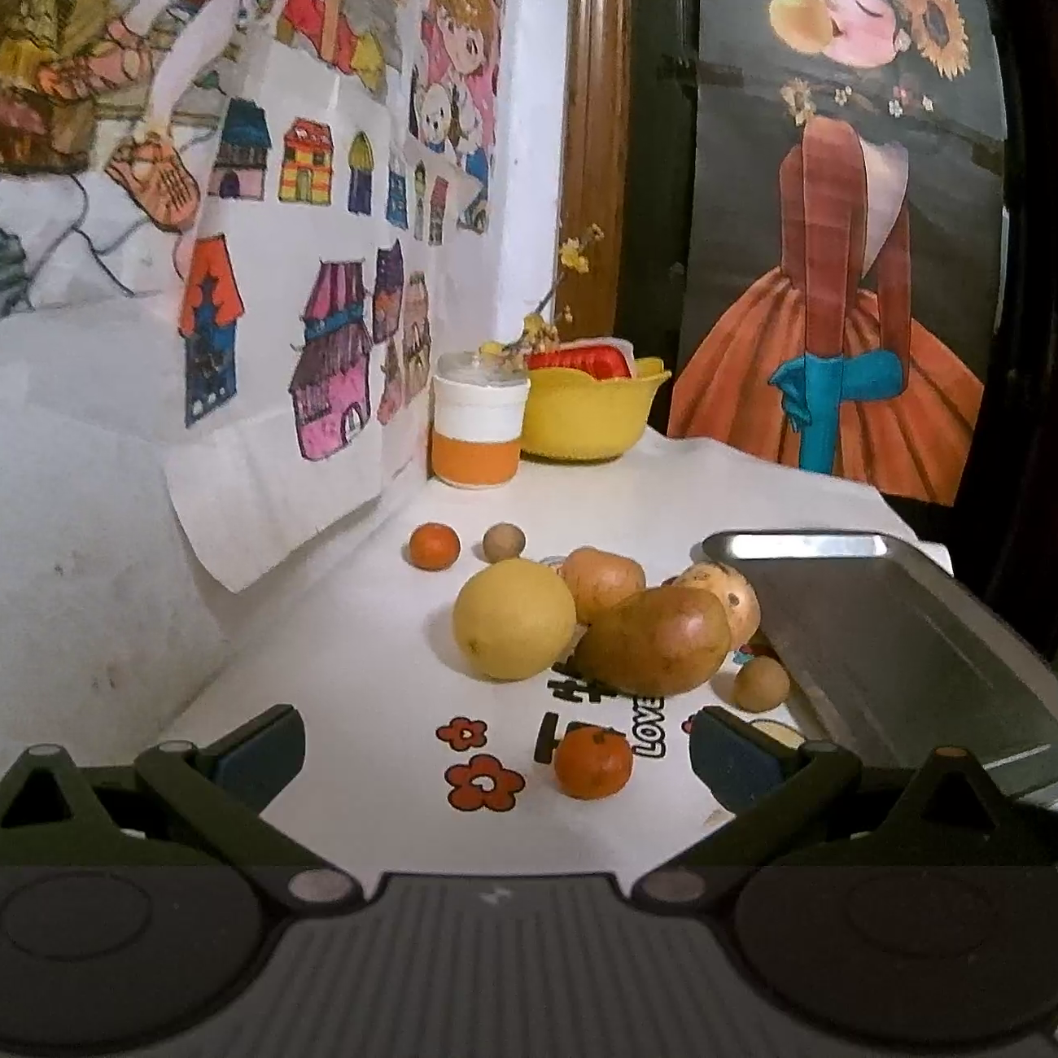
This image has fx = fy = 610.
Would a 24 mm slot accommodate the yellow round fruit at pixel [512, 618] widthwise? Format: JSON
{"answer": false}
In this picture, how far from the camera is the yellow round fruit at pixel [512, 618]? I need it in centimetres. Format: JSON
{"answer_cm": 26.3}
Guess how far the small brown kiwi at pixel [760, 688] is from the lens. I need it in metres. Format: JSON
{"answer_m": 0.264}
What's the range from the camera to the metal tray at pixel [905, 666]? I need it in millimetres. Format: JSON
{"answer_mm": 302}
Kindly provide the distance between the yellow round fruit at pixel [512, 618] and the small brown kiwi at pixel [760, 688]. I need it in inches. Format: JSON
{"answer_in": 4.9}
